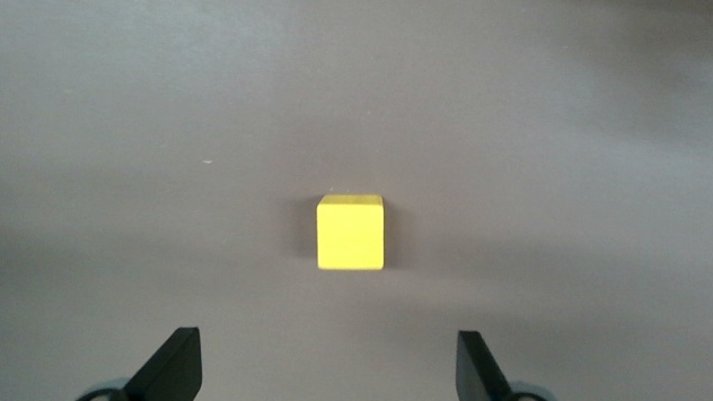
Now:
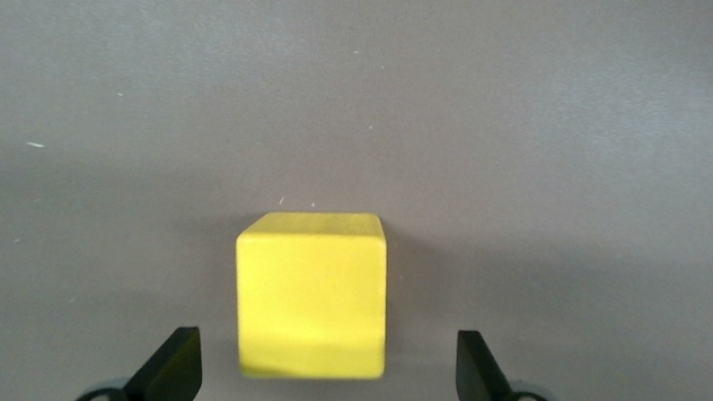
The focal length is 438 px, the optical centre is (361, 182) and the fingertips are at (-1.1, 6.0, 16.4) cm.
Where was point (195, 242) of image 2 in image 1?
[286, 212]
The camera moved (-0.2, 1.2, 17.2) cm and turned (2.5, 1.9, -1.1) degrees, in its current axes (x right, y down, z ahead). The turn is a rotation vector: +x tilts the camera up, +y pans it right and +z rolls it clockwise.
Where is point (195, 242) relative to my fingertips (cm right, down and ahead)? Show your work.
Match in image 1: (286, 212)
Lens distortion: small
Without the rotation = (286, 212) rotated by (-2.5, -1.9, 1.1) degrees = (270, 230)
Disparity in x = 270 − 195 = 75 px
Pixels from centre = 270 − 361 = -91 px
Depth = (focal length × move right − pixels from centre × move ahead) / disparity = (438 × (-0.2) − (-91) × 17.2) / 75 = (-87.6 − (-1565.2)) / 75 = 1477.6 / 75 = 19.7 cm
Right of the camera = (x − centre x) × depth / focal length = (195 − 361) × 19.7 / 438 = -7.5 cm
Down from the camera = (y − centre y) × depth / focal length = (242 − 182) × 19.7 / 438 = 2.7 cm
From the fingertips = (right, down, depth) − fingertips = (-7.5, 2.7, 19.7) − (-1.1, 6.0, 16.4) = (-6.4, -3.3, 3.3) cm
Between the fingers? no
